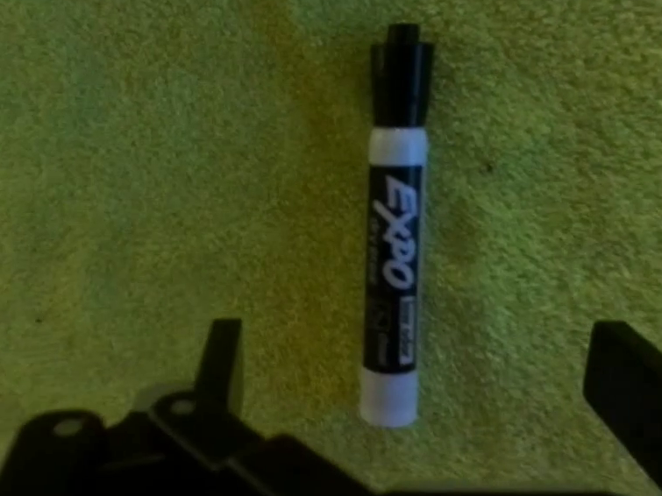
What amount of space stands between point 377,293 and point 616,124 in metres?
0.084

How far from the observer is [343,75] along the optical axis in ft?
0.660

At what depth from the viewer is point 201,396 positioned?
0.116m

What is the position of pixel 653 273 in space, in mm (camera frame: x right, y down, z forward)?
(96, 8, 198)

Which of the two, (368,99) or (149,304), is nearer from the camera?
(368,99)

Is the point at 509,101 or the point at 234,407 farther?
the point at 509,101

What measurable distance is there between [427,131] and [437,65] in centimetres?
2.0

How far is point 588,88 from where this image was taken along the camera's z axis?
0.189 meters

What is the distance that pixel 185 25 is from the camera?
20.7 centimetres

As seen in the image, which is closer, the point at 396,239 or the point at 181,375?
the point at 396,239

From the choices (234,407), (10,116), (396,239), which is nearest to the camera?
(234,407)

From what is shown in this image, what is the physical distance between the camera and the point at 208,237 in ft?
0.744

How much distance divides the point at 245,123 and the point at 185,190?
0.108ft

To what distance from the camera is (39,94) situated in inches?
8.85

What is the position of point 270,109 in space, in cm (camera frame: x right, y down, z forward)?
(-2.0, -4.5, 20.9)

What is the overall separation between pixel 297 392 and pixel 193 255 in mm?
63

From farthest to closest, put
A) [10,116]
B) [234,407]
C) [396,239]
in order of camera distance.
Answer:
1. [10,116]
2. [396,239]
3. [234,407]

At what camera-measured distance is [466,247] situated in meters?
0.208

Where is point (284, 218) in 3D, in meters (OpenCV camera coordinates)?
(-0.016, -0.010, 0.218)

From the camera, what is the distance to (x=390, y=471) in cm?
23.6

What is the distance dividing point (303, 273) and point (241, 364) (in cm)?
8.3

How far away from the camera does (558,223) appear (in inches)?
7.88
